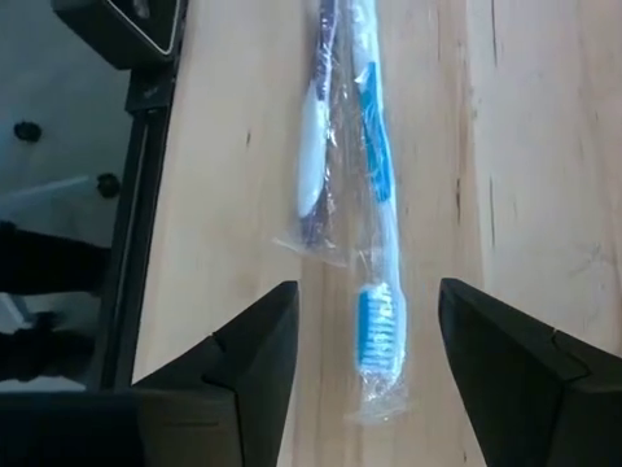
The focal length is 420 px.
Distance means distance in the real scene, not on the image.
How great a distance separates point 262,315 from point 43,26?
6.135ft

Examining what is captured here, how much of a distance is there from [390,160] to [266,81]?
0.241 feet

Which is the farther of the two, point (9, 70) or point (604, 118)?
point (9, 70)

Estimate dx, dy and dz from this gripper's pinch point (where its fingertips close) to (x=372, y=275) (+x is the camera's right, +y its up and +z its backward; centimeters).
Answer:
(0.6, 0.1, -5.4)

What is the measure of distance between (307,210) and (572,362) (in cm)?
12.4

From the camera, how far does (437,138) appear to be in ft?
0.557

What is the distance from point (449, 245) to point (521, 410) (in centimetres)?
9.5

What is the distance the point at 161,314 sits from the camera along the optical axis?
0.182 meters

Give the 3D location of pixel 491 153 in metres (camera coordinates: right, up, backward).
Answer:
(0.072, 0.032, -0.162)

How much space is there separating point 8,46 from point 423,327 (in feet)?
6.274

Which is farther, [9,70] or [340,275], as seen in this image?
[9,70]

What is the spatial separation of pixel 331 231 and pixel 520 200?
7.4cm

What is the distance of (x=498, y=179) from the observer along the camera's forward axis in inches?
6.26

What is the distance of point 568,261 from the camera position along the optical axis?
145 mm

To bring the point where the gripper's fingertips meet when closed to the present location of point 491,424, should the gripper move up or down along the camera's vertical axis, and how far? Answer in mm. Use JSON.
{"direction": "down", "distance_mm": 19}

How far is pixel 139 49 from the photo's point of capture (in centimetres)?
19.5

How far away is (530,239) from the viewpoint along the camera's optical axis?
0.150 m

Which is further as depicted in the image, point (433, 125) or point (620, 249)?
point (433, 125)

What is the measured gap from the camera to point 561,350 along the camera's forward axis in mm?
65

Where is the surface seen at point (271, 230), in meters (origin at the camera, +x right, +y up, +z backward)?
(-0.016, 0.001, -0.179)

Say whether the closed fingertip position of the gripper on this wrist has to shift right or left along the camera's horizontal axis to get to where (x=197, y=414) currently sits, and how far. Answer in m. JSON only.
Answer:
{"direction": "left", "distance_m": 0.030}

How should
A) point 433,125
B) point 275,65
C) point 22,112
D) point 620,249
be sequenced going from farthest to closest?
point 22,112 > point 275,65 > point 433,125 > point 620,249

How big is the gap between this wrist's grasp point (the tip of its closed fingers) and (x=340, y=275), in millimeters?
58

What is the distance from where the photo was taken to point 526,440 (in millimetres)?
67

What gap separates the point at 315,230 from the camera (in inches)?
6.80

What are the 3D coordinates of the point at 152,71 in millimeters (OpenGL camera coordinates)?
(-78, 80, -213)

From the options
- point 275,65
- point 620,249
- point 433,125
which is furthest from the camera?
point 275,65
